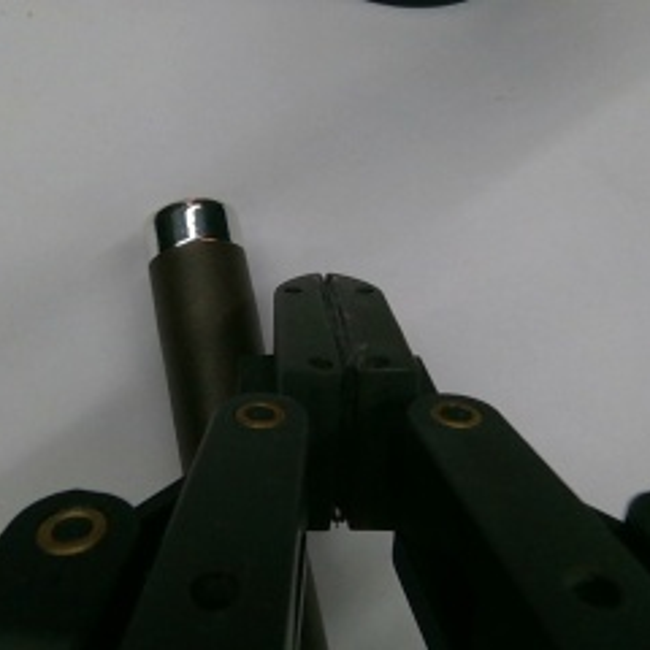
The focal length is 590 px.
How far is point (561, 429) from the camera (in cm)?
12.4
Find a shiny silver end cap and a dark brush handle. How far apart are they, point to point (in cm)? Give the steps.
Shiny silver end cap: pixel (190, 220), depth: about 11.6 cm
Dark brush handle: pixel (207, 326), depth: about 10.7 cm
Gap across the image: about 2.1 cm
Depth gap = 11.6 - 10.7 = 0.9 cm
Straight-line distance = sqrt(gap across the image^2 + depth gap^2) = sqrt(2.1^2 + 0.9^2) = 2.3 cm
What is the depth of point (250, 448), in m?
0.06
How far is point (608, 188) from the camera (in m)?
0.14
